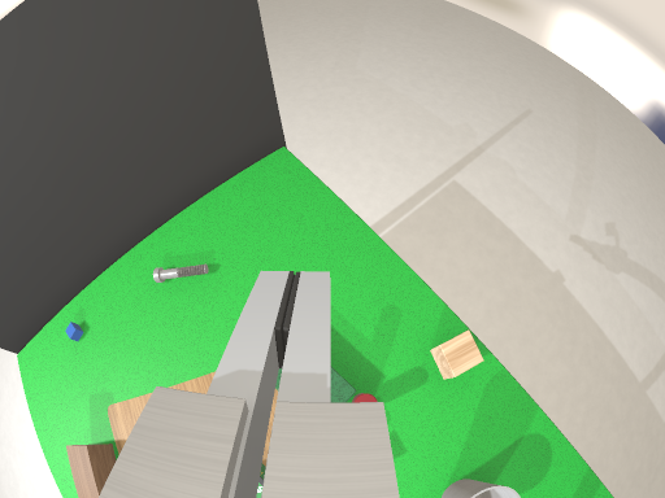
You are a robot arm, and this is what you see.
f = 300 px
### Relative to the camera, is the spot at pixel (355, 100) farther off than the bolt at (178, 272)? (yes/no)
yes

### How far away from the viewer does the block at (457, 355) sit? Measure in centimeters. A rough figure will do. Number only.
34

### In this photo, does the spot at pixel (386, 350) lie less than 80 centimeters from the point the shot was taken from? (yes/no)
yes

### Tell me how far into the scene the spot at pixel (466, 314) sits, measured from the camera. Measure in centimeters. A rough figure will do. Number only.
120

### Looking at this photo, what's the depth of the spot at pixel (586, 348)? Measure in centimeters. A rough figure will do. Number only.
106

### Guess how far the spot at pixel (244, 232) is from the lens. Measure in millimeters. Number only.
484

